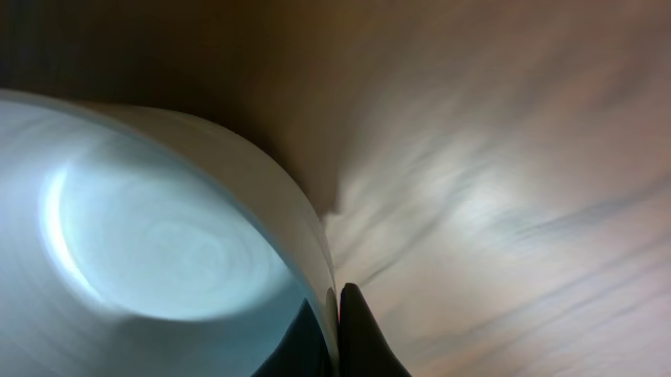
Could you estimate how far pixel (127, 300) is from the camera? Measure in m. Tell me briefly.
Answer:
Pixel (127, 300) lies at roughly 0.125 m from the camera.
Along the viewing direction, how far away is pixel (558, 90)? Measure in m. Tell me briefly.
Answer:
The depth of pixel (558, 90) is 0.096 m.
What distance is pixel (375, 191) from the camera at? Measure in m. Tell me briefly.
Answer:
Seen from the camera, pixel (375, 191) lies at a depth of 0.110 m.
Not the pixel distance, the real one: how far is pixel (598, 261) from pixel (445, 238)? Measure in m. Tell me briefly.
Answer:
Going straight from pixel (598, 261) to pixel (445, 238) covers 0.061 m.
